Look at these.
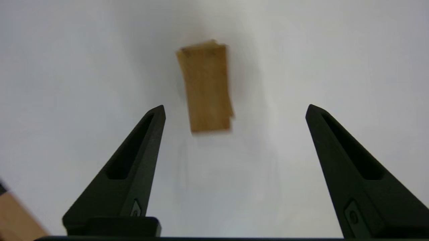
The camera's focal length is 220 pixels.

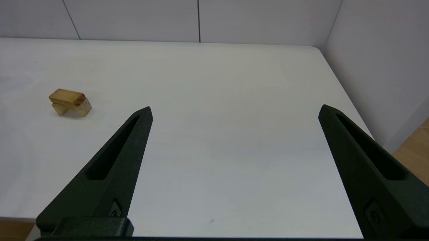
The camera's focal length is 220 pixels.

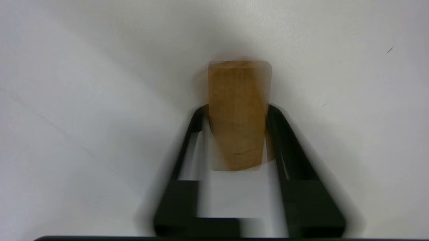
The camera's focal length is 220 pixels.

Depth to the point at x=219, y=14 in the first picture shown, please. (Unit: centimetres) 19.7 cm from the camera.
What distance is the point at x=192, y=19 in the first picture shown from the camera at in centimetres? It's 19.6 cm away.
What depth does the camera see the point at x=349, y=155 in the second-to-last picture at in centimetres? Roughly 9.5 cm.
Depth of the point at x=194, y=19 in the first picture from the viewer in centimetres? The camera is 19.6 cm from the point at x=194, y=19 in the first picture.
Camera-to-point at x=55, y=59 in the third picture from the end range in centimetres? 19.6 cm.
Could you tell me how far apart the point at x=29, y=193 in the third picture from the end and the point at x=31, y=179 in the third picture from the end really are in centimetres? roughly 2.0 cm
